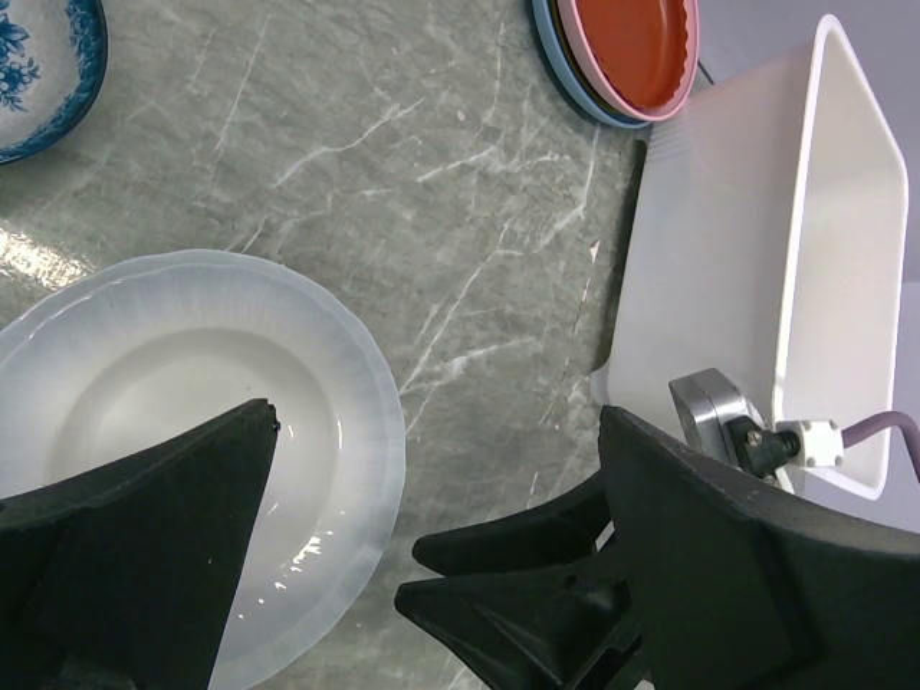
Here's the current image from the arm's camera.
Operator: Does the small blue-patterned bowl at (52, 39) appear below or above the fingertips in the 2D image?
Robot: Above
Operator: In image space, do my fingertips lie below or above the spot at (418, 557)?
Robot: Above
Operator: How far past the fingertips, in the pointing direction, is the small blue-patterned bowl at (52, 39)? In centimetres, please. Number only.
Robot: 16.2
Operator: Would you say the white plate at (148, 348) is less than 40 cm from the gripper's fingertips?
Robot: Yes
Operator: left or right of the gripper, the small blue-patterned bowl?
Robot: left
